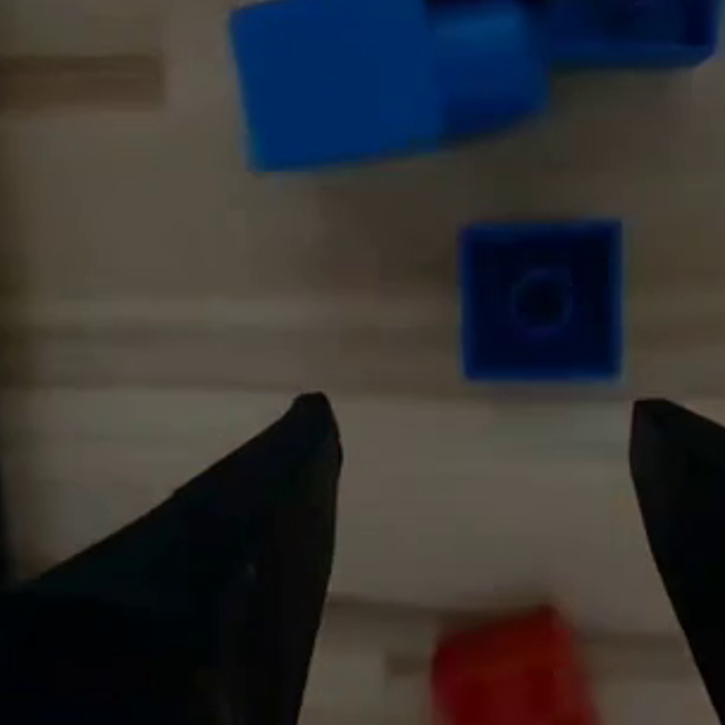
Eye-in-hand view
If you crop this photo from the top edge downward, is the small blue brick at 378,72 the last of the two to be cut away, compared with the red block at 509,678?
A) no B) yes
A
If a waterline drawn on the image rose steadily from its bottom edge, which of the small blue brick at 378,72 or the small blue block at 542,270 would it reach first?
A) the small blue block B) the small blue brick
A
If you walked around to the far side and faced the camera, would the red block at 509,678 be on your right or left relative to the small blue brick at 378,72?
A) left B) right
A
